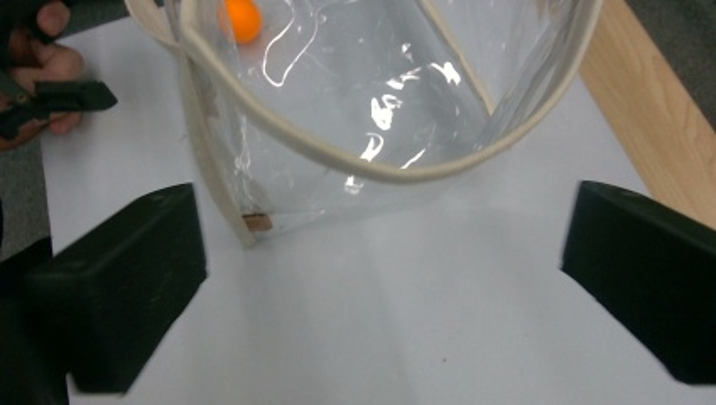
Input: Now determine: the surface at 676,29 or the surface at 556,174, which is farther from the camera?
Output: The surface at 676,29 sits farther back.
Input: Now determine: the surface at 117,58 or the surface at 80,93, which is farther from the camera?
Output: The surface at 117,58 sits farther back.
Input: Now determine: the surface at 125,253 or the ball at 244,19, which is farther from the camera?
Output: The ball at 244,19 sits farther back.
Input: Work out how far the surface at 542,167 is from the camera's viewpoint.
Output: Estimated at 31.4 cm.
Input: Range to the surface at 493,243?
Output: Somewhere near 30.0 cm.
Input: Next, the distance between the surface at 542,167 and the ball at 244,19.
Output: They're about 29.6 cm apart.
Input: Estimate how far the surface at 676,29 lies from the surface at 556,174 in the physical scene.
Output: My estimate is 142.3 cm.
